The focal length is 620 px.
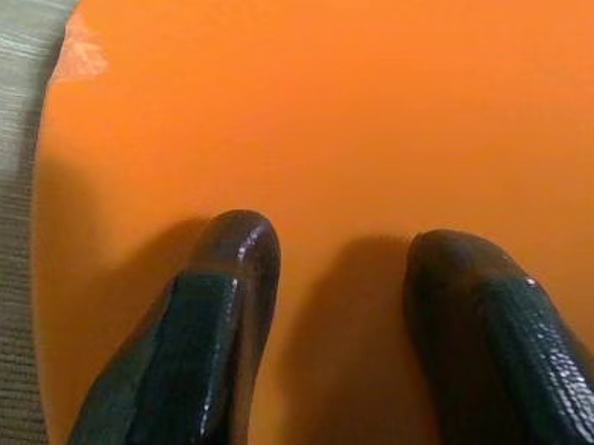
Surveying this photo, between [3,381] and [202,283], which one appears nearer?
[202,283]

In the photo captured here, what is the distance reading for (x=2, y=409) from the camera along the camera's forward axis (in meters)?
0.098

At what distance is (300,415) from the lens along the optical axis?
9.2 centimetres

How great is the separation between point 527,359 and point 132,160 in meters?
0.085

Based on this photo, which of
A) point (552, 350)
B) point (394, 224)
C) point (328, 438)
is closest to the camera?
point (552, 350)

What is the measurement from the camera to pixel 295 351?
9.9 centimetres

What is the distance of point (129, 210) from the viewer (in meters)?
0.115

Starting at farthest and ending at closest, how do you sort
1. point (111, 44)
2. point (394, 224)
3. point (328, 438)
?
point (111, 44) > point (394, 224) > point (328, 438)

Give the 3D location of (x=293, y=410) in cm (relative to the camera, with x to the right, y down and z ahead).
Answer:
(-0.1, 2.8, 9.3)

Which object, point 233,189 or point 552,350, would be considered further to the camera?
point 233,189

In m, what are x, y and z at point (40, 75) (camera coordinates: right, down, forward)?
(-0.066, -0.038, 0.156)

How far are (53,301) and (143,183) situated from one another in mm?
28

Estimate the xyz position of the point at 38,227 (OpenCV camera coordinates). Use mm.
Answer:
(-48, 1, 115)

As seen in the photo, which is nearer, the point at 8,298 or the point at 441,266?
the point at 441,266

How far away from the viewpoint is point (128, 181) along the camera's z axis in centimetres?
12.0

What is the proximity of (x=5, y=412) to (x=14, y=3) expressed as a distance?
134 millimetres

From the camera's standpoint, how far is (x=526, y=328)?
2.68 inches

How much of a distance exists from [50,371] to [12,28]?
0.116m

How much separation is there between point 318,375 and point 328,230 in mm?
27

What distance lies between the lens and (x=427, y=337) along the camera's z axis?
90 millimetres

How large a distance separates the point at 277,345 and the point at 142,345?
0.036 m

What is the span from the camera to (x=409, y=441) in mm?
90

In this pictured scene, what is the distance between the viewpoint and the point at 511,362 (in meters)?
0.066
